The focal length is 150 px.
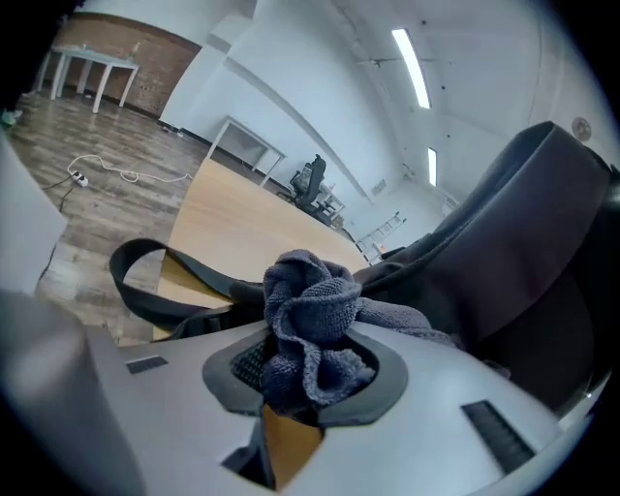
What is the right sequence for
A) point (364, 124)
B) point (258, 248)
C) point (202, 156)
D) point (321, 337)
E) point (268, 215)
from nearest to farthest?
point (321, 337)
point (258, 248)
point (268, 215)
point (202, 156)
point (364, 124)

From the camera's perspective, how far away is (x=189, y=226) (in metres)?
0.157

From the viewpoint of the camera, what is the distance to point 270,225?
0.992 ft

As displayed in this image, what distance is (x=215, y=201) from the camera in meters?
0.224

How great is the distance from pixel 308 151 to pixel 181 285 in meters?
3.564

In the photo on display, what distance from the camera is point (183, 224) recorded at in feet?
0.495

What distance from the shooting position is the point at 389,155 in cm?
345.4

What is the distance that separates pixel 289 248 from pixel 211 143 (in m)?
3.170

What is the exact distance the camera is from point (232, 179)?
311 mm

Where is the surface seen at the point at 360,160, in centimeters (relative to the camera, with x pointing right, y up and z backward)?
(141.2, 225.2, -341.6)

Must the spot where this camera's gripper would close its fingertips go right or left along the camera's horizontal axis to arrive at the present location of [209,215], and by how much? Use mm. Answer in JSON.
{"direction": "left", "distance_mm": 139}

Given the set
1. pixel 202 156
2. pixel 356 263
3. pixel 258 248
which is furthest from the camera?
pixel 202 156

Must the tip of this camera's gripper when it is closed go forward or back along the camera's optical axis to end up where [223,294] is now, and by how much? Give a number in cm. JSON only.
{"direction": "forward", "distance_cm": 3.3}

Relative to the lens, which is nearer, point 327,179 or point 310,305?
point 310,305

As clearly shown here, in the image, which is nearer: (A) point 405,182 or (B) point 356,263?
(B) point 356,263

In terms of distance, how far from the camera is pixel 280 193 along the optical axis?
3.097 meters

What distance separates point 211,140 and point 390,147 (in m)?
4.275

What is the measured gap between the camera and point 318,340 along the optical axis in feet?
0.245

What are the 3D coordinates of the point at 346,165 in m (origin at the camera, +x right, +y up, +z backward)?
(1.008, 2.078, -3.432)

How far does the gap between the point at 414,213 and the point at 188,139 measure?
5881 mm

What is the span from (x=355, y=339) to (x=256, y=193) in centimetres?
37.6

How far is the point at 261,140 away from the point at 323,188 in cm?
208.1

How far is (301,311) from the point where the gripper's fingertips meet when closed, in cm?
3.4

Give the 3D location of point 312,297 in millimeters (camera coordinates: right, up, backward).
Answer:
(3, -29, -78)

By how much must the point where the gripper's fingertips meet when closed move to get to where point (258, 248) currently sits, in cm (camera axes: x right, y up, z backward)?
(-7.0, 4.9, -11.9)

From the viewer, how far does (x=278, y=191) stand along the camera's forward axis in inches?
125.12

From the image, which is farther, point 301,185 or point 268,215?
point 301,185
